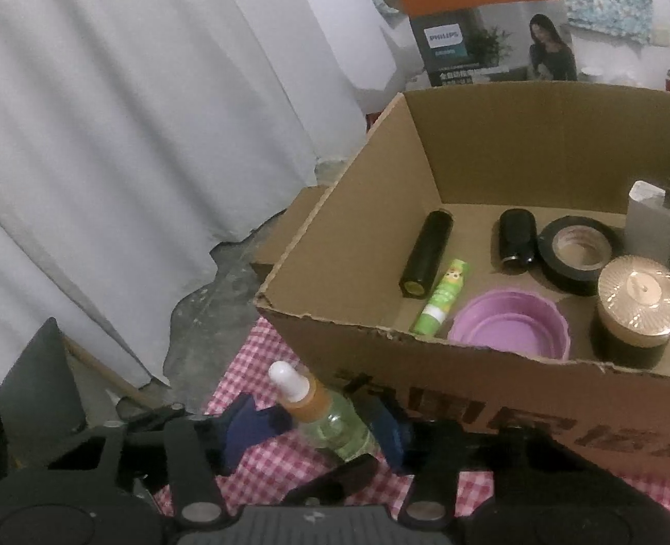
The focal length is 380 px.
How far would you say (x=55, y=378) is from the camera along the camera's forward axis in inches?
20.23

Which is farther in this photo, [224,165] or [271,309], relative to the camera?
[224,165]

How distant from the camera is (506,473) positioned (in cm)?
6.3

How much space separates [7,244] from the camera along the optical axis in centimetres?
64.9

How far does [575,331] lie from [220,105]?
1.143m

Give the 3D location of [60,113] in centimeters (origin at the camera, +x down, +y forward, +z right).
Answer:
(-41.8, 72.8, -67.0)

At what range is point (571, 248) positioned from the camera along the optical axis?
233 mm

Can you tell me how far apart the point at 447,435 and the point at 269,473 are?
0.166m

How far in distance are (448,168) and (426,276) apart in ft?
0.330

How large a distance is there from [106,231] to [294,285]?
3.052 ft

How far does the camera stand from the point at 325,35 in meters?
1.098

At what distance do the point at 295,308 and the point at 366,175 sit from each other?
0.314 ft

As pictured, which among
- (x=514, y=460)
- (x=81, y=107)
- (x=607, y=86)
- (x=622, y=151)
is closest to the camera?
(x=514, y=460)

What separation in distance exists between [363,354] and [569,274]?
0.527 feet

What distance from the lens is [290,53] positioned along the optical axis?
118.0 centimetres

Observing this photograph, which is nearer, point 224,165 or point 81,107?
point 81,107

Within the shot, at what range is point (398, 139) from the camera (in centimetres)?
25.8

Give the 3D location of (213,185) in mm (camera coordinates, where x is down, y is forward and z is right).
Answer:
(-275, 1148, -375)

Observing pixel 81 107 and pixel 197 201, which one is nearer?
pixel 81 107

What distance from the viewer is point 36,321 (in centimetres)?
71.8

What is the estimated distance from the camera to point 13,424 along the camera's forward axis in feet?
1.586

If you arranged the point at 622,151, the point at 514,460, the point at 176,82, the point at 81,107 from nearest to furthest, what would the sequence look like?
the point at 514,460, the point at 622,151, the point at 81,107, the point at 176,82

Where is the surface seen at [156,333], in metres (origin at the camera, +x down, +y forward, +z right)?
(0.171, 1.033, -0.519)
